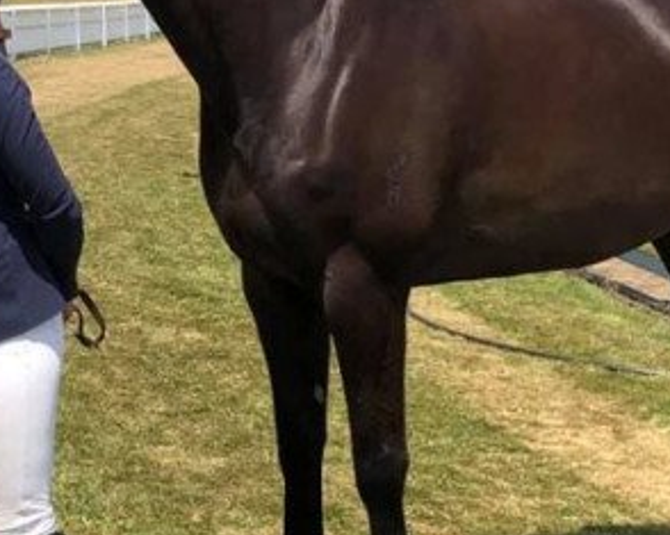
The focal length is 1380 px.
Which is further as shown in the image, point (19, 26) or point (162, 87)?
point (19, 26)

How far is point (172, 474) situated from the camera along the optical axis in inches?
220

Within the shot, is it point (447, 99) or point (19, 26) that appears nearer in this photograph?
point (447, 99)

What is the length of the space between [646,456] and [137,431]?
2.22 meters

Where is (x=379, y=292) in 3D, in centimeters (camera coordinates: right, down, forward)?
(12, 7, 365)

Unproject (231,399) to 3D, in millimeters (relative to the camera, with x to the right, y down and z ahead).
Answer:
(-497, 632, 6691)

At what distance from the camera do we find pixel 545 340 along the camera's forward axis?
802 cm

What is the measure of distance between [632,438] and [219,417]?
1.87 m

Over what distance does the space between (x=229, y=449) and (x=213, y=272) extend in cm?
364

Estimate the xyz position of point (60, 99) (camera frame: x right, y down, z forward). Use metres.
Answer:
(-3.89, -2.39, 19.54)

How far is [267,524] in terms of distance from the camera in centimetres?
512

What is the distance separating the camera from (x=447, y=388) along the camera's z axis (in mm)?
7012

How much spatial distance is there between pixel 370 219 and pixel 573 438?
9.83 feet

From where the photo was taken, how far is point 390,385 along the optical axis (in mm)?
3742

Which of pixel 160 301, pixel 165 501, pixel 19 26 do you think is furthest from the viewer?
pixel 19 26

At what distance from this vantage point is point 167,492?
5.38m

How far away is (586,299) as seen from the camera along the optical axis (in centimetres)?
916

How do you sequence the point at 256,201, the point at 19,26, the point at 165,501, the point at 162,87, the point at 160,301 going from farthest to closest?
the point at 19,26, the point at 162,87, the point at 160,301, the point at 165,501, the point at 256,201

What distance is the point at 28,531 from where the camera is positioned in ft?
10.4

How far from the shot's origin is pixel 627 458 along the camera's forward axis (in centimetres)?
600

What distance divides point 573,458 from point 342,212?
2.81 meters

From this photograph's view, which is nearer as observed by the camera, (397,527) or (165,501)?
(397,527)

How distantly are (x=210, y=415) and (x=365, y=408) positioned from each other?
277cm
